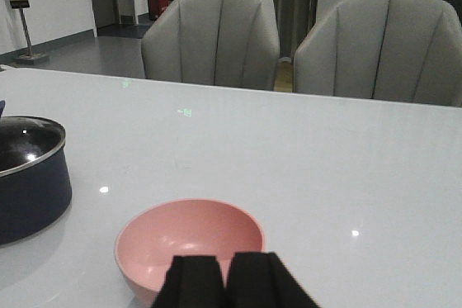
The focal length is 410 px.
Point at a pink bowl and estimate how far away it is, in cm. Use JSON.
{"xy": [189, 237], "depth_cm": 42.7}
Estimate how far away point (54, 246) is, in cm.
45.4
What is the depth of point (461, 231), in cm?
47.1
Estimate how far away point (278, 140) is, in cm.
69.1
